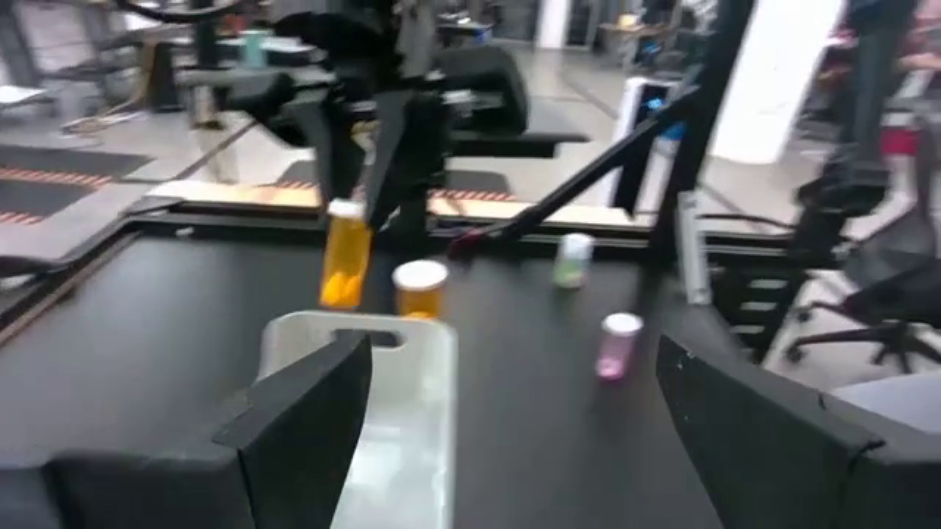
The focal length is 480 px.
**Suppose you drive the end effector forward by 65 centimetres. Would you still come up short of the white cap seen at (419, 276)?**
no

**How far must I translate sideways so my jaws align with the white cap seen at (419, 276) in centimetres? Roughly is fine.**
left: 6

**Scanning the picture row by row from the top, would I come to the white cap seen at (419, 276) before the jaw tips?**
yes

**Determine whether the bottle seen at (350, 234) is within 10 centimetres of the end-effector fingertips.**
no

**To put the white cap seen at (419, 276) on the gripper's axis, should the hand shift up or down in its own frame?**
down

